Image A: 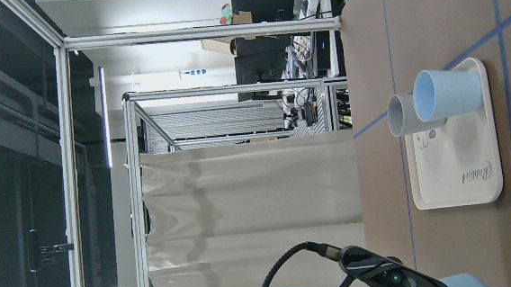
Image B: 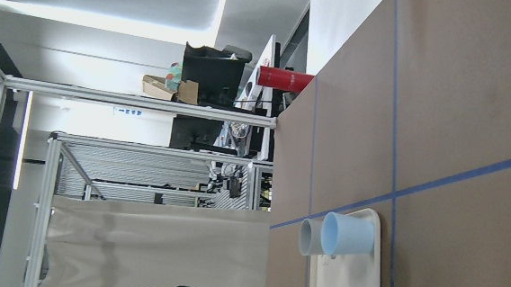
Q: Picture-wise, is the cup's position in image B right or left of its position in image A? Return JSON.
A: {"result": "left"}
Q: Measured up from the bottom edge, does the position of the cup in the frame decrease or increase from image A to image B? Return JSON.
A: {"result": "decrease"}
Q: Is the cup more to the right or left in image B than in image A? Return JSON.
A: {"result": "left"}
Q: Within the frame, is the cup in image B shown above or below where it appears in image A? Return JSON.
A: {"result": "below"}
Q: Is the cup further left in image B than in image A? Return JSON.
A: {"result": "yes"}
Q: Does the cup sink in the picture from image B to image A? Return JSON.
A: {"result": "no"}
